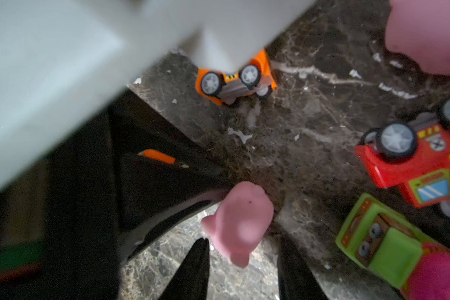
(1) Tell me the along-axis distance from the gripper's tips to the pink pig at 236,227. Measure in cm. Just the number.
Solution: 1.0
